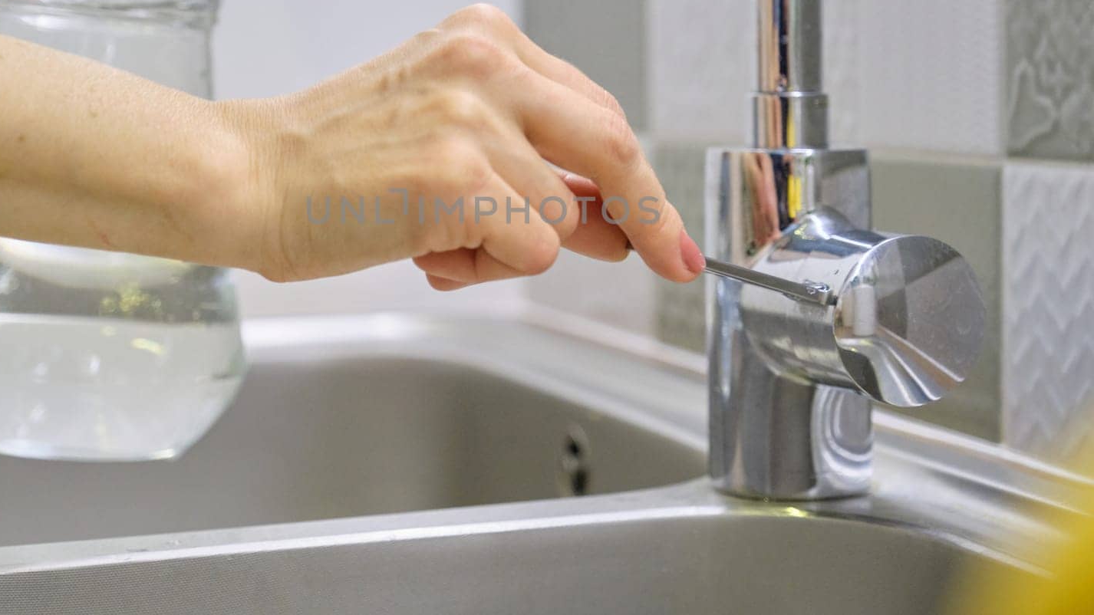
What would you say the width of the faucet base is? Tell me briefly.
Around 4.1 cm across.
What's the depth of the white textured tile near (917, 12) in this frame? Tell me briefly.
The depth is 77.1 cm.
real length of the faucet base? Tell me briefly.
close to 12.0 cm
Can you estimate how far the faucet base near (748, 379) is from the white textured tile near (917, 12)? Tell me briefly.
Approximately 17.7 cm.
